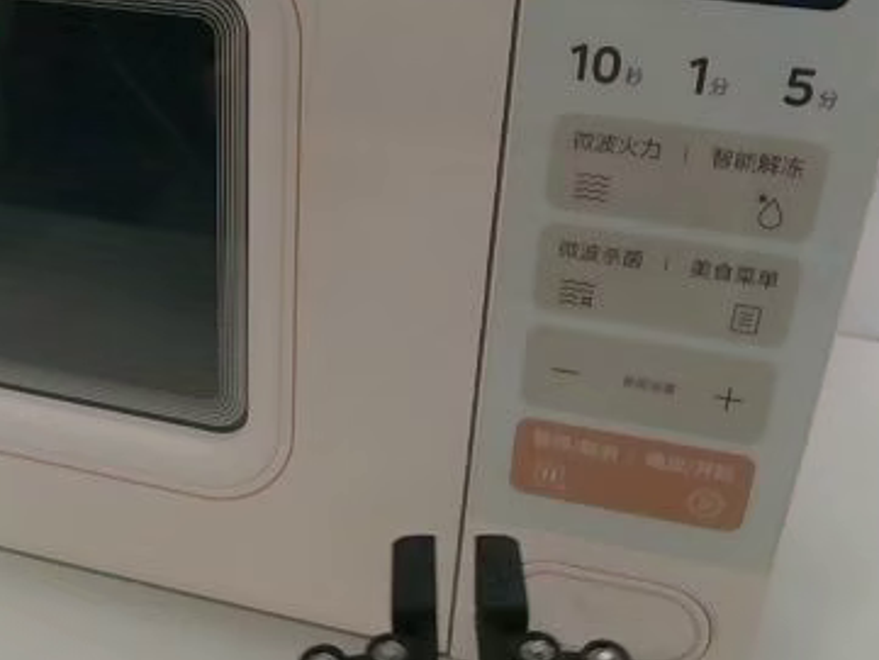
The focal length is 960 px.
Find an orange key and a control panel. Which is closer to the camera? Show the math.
Orange key: at (634, 473), depth ≈ 24.0 cm
Control panel: at (702, 256), depth ≈ 21.5 cm
Comparison: 21.5 < 24.0
Answer: control panel
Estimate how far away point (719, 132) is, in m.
0.20
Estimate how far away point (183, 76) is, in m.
0.23
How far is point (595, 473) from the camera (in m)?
0.24
